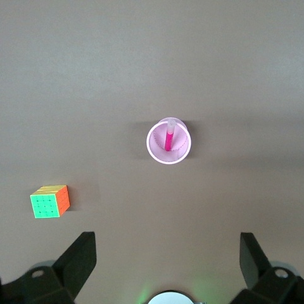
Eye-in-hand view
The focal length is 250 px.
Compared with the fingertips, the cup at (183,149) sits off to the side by 0.3 inches right.
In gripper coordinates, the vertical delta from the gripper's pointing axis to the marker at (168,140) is 2.4 inches up.
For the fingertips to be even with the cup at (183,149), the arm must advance 15.4 inches.
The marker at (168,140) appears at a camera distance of 21.4 inches.
